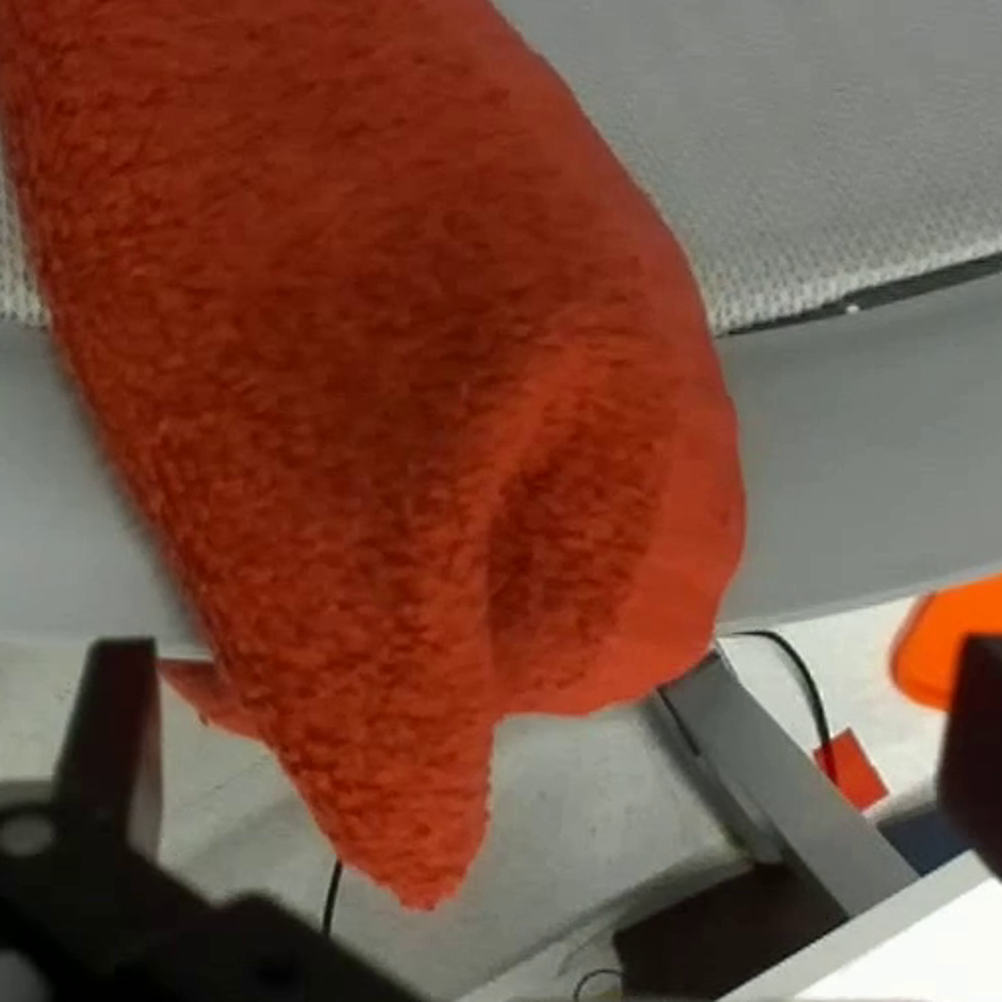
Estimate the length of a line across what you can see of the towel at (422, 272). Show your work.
Actual span: about 9.1 cm
Edge pixels: (82, 400), (641, 191)
Span in pixels = sqrt((641 - 82)^2 + (400 - 191)^2) = 597 px
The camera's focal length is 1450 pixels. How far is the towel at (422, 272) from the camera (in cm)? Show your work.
Depth = focal length * actual span / span in pixels = 1450 * 9.1 / 597 = 22.1 cm
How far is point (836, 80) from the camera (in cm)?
26.9
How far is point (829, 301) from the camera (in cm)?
24.6
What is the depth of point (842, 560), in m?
0.225
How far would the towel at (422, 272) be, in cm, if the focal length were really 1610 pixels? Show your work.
Depth = focal length * actual span / span in pixels = 1610 * 9.1 / 597 = 24.5 cm
